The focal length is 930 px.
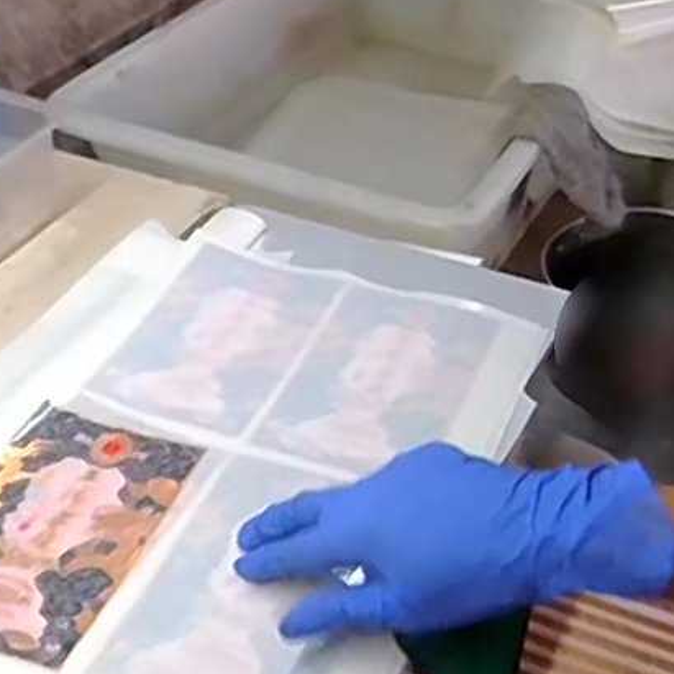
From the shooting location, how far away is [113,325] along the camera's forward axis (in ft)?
1.84

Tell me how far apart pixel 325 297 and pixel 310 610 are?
9.39 inches

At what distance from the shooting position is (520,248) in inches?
32.29

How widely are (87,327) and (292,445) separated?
0.495ft

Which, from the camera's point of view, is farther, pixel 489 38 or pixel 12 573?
pixel 489 38

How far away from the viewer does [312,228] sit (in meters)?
0.63

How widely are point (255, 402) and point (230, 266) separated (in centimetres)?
11.9

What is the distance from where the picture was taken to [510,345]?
20.98 inches

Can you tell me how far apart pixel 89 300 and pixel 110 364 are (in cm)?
5.5

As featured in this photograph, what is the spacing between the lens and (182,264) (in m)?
0.59

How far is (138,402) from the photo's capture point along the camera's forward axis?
1.700 ft

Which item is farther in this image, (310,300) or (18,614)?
(310,300)

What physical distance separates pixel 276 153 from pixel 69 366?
445 mm

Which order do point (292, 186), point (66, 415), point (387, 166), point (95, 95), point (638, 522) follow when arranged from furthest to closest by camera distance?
point (387, 166), point (95, 95), point (292, 186), point (66, 415), point (638, 522)

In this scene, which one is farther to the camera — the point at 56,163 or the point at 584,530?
the point at 56,163

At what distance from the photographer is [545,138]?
675 mm

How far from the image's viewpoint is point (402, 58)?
102.3cm

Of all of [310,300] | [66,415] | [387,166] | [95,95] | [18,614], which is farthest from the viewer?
[387,166]

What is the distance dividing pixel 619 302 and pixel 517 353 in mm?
179

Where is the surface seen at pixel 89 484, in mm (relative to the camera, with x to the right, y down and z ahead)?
(-123, 75, 479)

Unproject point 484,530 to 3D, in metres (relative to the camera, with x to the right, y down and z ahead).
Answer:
(0.058, 0.077, 0.360)

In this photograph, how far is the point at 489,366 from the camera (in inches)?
20.61

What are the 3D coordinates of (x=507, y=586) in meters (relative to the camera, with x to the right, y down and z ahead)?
(0.066, 0.096, 0.348)
